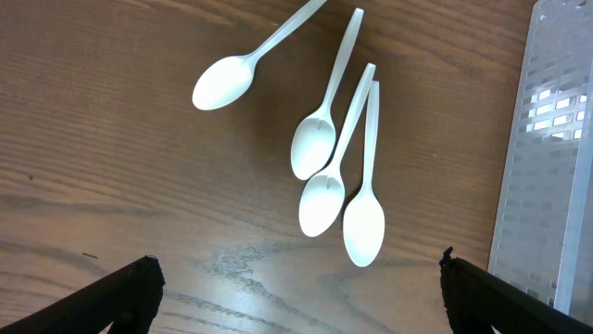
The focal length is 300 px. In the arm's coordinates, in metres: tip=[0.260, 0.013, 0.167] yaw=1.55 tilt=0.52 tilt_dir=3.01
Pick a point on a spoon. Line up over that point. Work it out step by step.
Spoon: at (321, 199)
Going straight down, the gripper lands at: (284, 217)
Offset right in the picture ≈ 0.034 m
Offset up in the picture ≈ 0.017 m
Picture right, in the arm's axes = (cos(yaw), sin(yaw)) = (cos(1.55), sin(1.55)) = (0.021, 1.000)
Picture up, in the arm's axes = (-sin(yaw), cos(yaw)) = (-1.000, 0.021)
Move = offset right * picture right + offset up * picture up = 0.034 * (0.021, 1.000) + 0.017 * (-1.000, 0.021) = (-0.016, 0.034) m
New position = tip + move = (0.260, 0.013) + (-0.016, 0.034) = (0.244, 0.047) m
Length of the move = sqrt((-0.016)^2 + 0.034^2) = 0.038 m
Lined up already (within 0.02 m)? 0.038 >= 0.02, so no
